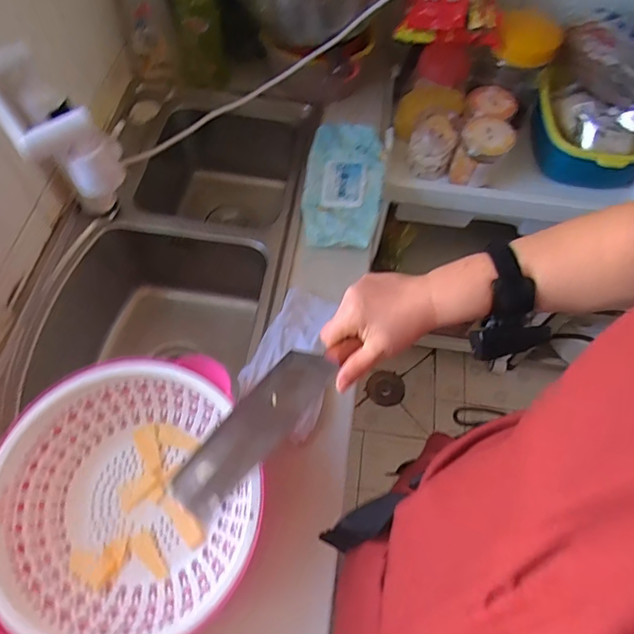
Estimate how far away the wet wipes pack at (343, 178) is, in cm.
81.1
